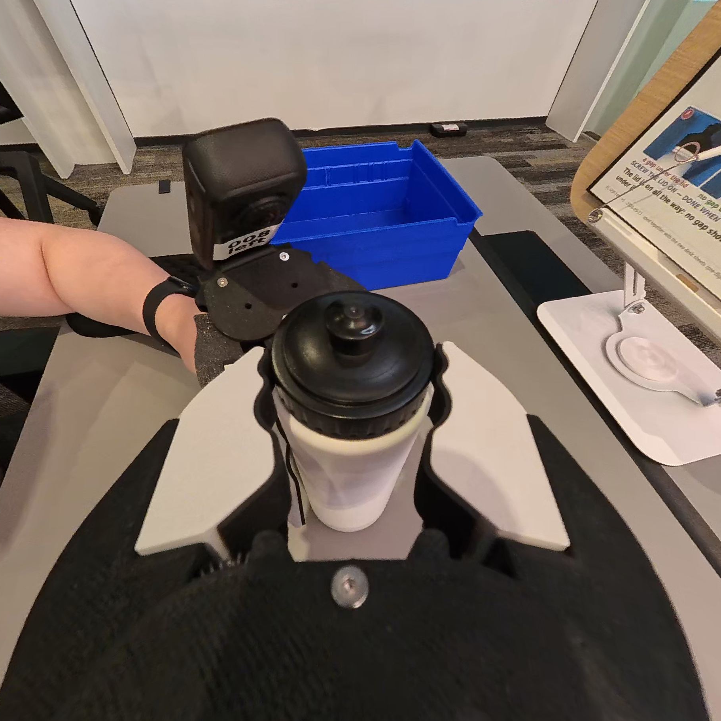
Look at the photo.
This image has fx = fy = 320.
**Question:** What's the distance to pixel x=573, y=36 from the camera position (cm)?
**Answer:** Measured from the camera, pixel x=573, y=36 is 246.5 centimeters away.

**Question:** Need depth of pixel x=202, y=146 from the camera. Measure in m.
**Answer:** From where the picture was taken, pixel x=202, y=146 is about 0.108 meters away.

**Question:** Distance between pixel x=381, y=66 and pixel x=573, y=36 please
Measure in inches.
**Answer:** A string stretched from pixel x=381, y=66 to pixel x=573, y=36 would measure 59.4 inches.

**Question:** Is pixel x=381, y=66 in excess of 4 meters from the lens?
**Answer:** No

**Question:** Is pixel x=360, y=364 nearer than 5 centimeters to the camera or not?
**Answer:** No

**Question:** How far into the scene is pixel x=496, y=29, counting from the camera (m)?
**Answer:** The depth of pixel x=496, y=29 is 2.314 meters.

